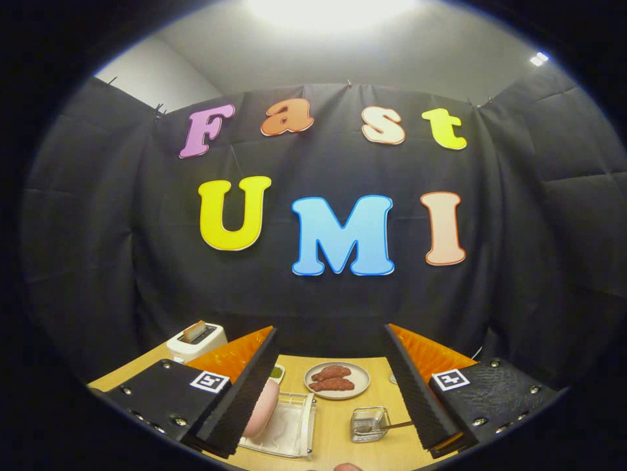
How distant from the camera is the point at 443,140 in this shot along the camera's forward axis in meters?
0.68

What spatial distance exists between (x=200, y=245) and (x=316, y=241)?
454 millimetres

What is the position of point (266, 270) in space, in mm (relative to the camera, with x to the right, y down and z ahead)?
(-163, 137, 720)

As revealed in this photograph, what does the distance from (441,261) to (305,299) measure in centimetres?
49.9

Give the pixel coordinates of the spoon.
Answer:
(394, 426)

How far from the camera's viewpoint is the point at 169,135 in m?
0.78

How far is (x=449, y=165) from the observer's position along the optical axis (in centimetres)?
66.6

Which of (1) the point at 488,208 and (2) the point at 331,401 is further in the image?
(1) the point at 488,208

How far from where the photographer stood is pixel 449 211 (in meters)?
0.65

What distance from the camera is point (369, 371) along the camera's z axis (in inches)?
21.83

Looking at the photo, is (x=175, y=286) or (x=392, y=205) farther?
(x=175, y=286)

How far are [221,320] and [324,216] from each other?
23.95 inches

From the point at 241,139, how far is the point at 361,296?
82.6cm

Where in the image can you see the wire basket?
[369,422]

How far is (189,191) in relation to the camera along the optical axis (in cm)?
76.8

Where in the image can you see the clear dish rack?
(294, 437)

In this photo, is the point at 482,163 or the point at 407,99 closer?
the point at 482,163

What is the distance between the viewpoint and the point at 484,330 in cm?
59.9

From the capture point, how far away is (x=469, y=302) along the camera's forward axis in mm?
620

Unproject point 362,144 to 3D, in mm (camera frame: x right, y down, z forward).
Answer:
(171, -385, 710)
